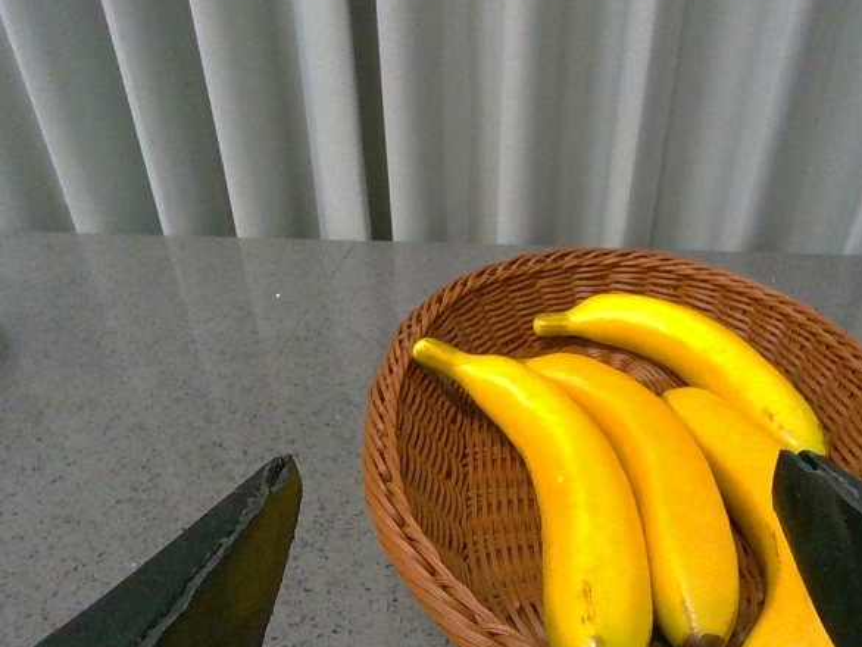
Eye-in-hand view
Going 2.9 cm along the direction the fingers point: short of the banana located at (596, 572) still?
yes
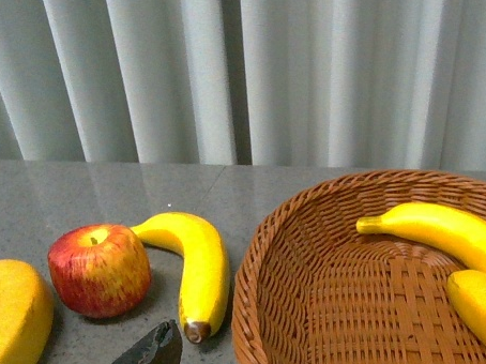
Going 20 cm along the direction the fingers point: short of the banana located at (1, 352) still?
no
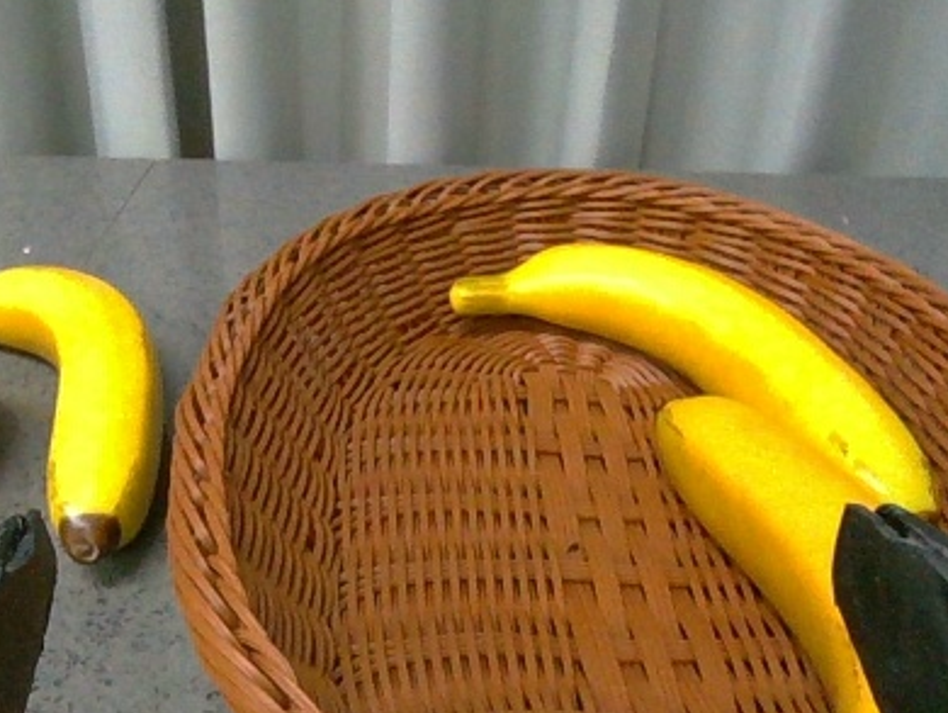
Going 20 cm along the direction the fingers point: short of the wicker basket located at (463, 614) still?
no
